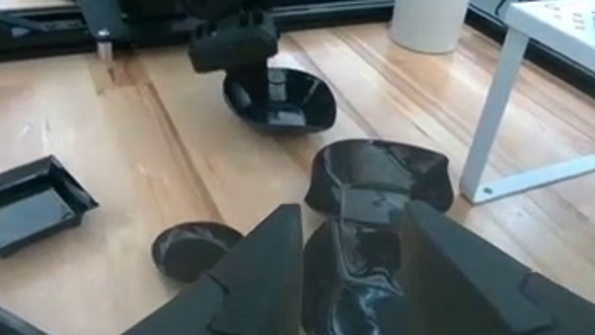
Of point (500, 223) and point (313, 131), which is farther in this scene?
point (313, 131)

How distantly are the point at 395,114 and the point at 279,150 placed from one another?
4.56 inches

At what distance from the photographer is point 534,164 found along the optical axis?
0.425 m

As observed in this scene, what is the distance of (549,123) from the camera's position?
47.9cm

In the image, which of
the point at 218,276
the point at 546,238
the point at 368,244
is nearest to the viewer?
the point at 218,276

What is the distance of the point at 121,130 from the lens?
407mm

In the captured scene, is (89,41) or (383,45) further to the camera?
(383,45)

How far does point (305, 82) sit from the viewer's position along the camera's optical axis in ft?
1.433

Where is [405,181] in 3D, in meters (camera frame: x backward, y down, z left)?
(-0.348, 0.008, -0.068)

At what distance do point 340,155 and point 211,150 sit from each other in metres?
0.097

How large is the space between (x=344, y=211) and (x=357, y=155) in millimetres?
53

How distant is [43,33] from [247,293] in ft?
1.584

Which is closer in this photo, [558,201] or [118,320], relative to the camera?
[118,320]

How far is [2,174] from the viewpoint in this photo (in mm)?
335

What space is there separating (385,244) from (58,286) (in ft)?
0.564

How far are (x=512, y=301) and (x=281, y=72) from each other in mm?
390

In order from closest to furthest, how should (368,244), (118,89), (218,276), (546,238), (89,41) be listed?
(218,276), (368,244), (546,238), (118,89), (89,41)

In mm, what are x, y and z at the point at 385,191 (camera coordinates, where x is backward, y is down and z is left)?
(-339, 14, -54)

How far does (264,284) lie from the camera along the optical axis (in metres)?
0.071

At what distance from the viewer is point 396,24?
1.886ft

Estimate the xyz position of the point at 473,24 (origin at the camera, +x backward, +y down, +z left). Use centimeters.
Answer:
(-64.2, -17.0, -20.9)

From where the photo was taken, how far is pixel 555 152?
0.442 metres

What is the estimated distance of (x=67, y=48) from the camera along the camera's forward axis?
0.489m
